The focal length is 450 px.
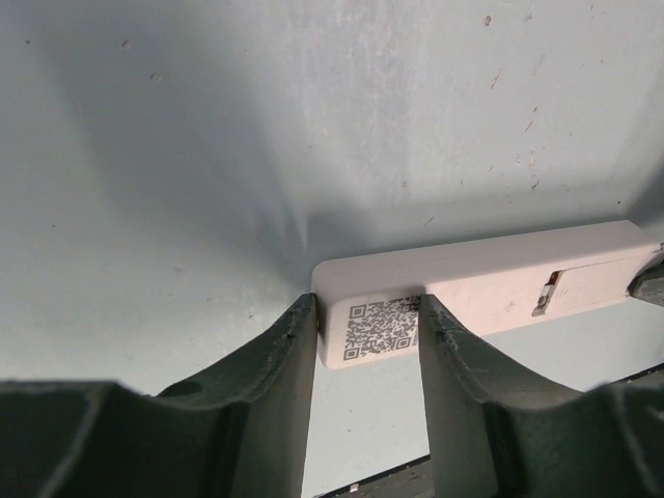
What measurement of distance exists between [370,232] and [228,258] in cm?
4.6

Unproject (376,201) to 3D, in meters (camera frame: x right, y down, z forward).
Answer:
(0.014, -0.015, 0.143)

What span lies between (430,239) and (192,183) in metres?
0.083

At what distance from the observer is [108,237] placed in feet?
0.405

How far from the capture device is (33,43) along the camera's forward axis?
0.312ft

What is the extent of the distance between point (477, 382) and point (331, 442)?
0.162 meters

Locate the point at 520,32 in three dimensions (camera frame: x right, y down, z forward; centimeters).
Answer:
(5.5, -6.3, 12.4)

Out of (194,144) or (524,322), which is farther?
(524,322)

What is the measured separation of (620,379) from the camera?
0.298 meters

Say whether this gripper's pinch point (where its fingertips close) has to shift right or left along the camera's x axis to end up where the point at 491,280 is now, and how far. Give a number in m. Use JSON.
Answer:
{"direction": "right", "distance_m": 0.044}

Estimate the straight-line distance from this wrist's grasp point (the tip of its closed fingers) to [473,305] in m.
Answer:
0.040

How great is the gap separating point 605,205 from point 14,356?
0.219 metres

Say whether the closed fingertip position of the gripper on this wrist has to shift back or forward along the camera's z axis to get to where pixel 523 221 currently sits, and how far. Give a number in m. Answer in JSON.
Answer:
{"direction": "forward", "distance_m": 0.022}

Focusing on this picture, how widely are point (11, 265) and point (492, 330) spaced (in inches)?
6.15

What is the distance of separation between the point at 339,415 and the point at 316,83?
0.150 meters

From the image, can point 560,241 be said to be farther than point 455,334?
Yes

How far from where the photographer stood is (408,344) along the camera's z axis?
0.530 ft

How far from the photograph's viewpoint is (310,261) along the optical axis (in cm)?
14.9

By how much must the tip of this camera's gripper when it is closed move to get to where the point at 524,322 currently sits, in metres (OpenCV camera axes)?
(0.066, 0.011, 0.028)

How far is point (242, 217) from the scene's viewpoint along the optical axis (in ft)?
0.433

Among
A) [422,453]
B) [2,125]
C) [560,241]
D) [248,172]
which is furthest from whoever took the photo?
[422,453]

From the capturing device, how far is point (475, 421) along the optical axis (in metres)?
0.063

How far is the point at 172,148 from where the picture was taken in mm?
115

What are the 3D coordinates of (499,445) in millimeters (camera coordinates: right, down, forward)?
(20, 24, 52)

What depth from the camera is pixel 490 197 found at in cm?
15.8

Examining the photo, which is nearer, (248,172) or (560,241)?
(248,172)

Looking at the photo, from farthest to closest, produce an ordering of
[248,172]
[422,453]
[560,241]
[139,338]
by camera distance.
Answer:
[422,453]
[560,241]
[139,338]
[248,172]
